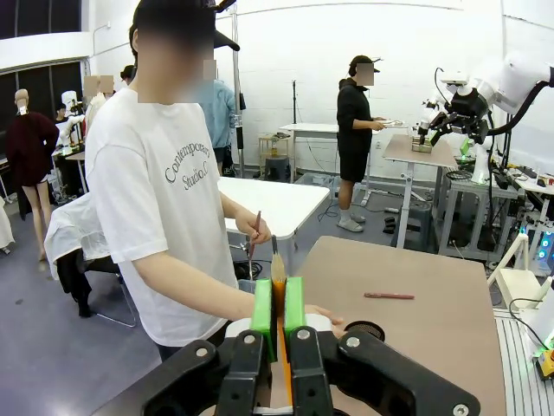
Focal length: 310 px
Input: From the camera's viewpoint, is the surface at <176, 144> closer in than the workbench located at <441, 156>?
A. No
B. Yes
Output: B
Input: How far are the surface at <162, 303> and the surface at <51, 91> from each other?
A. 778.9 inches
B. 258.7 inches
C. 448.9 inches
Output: B
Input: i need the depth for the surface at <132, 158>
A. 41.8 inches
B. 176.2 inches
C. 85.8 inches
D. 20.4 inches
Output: D
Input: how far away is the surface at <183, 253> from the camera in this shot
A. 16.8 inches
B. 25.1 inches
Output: B
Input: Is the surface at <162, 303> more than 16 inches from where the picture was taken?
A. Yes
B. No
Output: A
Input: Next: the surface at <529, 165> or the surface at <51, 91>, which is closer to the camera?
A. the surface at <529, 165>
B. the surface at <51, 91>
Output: A
